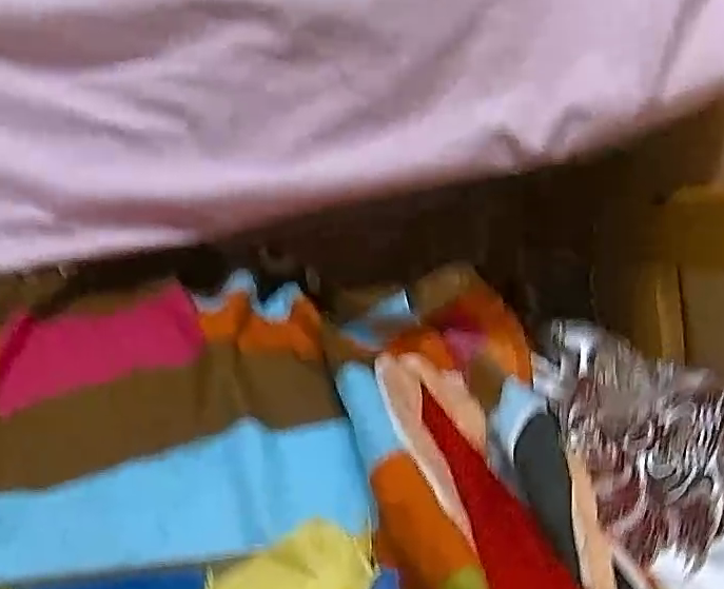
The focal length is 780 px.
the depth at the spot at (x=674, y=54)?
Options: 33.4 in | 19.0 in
19.0 in
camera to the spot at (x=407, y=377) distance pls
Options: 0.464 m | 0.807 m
0.464 m
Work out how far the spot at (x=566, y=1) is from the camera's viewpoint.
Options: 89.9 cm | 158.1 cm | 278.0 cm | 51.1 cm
51.1 cm
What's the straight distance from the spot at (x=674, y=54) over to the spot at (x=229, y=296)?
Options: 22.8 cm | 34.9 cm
34.9 cm
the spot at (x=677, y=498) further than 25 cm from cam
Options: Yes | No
Yes
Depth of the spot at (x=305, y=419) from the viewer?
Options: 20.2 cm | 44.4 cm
44.4 cm
